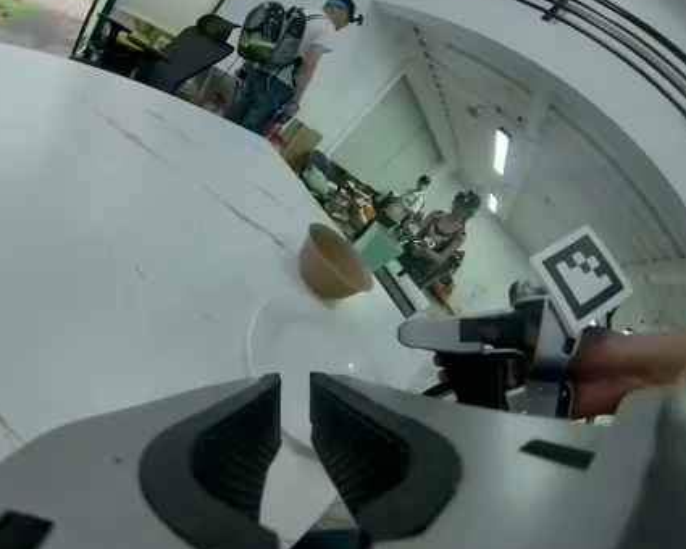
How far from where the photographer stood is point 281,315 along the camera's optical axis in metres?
0.234

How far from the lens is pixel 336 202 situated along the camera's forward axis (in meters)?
4.159

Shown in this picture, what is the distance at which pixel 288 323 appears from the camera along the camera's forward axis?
0.235m

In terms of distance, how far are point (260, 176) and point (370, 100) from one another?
349.9 centimetres

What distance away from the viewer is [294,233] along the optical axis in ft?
1.240

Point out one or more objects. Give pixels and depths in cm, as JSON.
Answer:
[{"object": "plate", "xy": [338, 331], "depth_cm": 29.6}]

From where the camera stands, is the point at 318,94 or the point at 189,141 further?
the point at 318,94

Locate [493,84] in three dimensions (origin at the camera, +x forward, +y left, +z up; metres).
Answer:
(2.182, -1.808, 2.070)

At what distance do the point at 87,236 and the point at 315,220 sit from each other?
0.403 meters

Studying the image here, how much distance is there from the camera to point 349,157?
149.26 inches

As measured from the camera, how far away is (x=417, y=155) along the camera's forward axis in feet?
15.182

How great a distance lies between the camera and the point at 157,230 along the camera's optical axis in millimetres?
176

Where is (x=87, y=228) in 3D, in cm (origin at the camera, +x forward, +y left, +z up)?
(12.0, 19.0, 3.2)

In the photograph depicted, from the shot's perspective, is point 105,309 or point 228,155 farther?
point 228,155

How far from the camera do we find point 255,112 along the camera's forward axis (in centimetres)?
138.3

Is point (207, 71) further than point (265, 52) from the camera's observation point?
Yes

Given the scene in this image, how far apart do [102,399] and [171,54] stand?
1828 millimetres

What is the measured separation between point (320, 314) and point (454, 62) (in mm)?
3645
